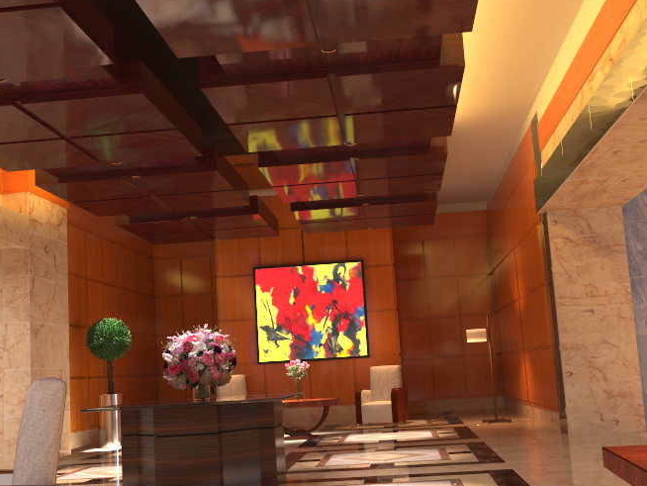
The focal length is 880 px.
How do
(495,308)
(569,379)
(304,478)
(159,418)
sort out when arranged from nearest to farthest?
(159,418)
(304,478)
(569,379)
(495,308)

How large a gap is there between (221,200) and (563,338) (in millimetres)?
4764

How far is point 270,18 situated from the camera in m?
5.87

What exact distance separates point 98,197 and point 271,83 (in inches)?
185

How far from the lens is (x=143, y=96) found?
288 inches

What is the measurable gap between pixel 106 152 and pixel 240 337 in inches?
285

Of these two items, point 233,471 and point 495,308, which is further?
point 495,308

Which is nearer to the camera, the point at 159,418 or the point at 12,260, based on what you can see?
the point at 159,418

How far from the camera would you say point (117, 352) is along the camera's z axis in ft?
43.9

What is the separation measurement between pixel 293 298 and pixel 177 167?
5.95 meters

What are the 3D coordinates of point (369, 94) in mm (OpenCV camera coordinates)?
(401, -1290, 7623)

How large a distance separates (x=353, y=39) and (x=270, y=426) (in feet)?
10.6

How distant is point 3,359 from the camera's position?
36.9 ft

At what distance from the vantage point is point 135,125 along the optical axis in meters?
8.12

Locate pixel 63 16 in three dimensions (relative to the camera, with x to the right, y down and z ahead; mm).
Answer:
(-1669, -1456, 5647)

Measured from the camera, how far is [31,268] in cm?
1143

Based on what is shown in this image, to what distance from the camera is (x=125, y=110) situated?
7.66m

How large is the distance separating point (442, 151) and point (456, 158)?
14.0 ft

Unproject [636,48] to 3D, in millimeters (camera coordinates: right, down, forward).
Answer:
(2219, -1374, 6200)

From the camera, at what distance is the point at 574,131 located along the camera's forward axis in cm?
848

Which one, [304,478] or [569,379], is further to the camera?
[569,379]

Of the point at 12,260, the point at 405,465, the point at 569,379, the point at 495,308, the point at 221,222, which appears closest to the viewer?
the point at 405,465

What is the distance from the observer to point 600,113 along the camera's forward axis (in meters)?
7.36
